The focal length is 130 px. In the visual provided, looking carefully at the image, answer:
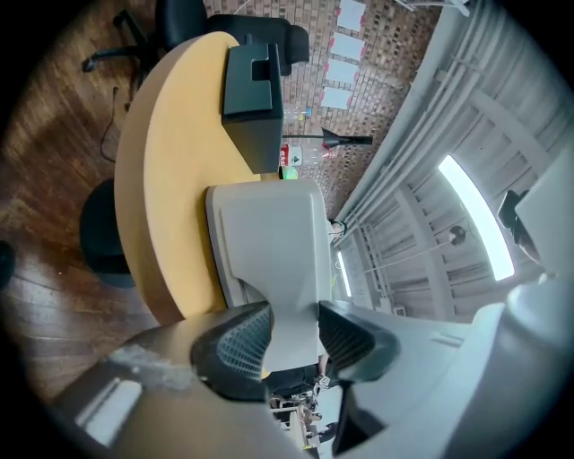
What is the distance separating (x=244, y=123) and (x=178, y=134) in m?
0.098

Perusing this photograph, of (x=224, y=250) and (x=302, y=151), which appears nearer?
(x=224, y=250)

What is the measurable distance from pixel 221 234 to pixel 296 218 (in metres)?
0.057

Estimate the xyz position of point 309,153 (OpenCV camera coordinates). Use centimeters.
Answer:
(7.8, -29.9, 47.8)

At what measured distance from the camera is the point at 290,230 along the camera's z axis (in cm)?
9.4

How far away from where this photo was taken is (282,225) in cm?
9.3

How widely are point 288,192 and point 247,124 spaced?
0.121 m

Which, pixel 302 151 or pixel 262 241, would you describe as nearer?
pixel 262 241

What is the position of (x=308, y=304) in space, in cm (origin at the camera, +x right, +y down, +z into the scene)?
(1.5, 5.9, 10.0)

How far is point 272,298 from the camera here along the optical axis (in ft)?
0.329

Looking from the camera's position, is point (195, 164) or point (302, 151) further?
point (302, 151)

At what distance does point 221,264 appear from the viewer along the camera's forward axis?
0.330 feet

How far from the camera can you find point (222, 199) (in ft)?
0.301

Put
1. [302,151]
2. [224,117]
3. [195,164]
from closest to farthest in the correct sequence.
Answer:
[195,164] < [224,117] < [302,151]

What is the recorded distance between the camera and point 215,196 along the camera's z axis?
93 millimetres

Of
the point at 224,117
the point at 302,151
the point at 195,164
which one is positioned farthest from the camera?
the point at 302,151

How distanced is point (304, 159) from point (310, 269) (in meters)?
0.497

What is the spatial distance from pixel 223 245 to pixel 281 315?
7.4 cm

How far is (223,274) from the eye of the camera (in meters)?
0.102

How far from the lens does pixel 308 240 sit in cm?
9.5

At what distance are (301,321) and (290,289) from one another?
0.035 metres

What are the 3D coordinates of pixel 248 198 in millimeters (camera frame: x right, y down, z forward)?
(-28, -22, 90)

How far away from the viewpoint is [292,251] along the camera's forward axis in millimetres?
96
